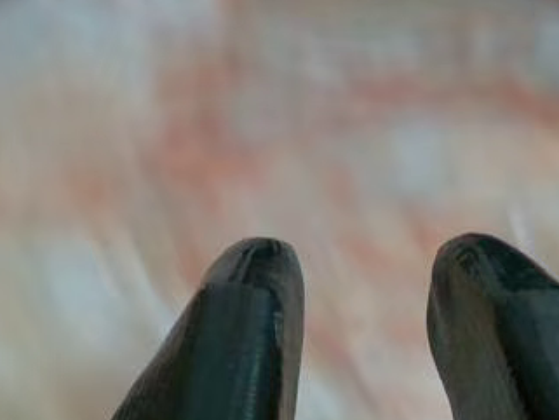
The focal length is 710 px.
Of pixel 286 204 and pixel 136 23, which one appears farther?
pixel 136 23

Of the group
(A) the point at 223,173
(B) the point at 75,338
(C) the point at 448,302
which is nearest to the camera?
(C) the point at 448,302

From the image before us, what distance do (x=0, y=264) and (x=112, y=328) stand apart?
5.4 cm

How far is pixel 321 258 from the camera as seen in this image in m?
0.29

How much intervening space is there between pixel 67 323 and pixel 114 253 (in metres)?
0.04

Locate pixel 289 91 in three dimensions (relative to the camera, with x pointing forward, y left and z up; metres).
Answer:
(0.422, -0.006, 0.071)

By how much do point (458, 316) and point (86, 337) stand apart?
0.586ft

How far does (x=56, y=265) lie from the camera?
0.872ft

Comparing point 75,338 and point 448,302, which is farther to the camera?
point 75,338

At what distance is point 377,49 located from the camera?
500mm

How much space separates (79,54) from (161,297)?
0.23m

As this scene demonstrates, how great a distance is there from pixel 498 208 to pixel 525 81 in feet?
0.62

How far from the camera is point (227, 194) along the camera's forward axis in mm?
321

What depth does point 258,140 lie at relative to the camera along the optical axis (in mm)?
368

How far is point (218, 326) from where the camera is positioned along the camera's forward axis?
0.232 ft

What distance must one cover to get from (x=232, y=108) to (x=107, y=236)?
0.441 feet

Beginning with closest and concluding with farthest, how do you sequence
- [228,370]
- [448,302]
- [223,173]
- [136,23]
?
1. [228,370]
2. [448,302]
3. [223,173]
4. [136,23]

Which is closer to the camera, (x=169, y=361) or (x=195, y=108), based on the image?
(x=169, y=361)

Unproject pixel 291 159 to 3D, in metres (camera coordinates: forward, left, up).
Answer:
(0.355, -0.006, 0.026)

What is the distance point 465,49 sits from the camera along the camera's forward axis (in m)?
0.53

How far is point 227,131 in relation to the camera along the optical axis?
0.37m

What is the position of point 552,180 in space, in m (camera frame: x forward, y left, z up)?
(0.377, -0.150, 0.016)

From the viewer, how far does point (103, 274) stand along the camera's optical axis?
0.26 m
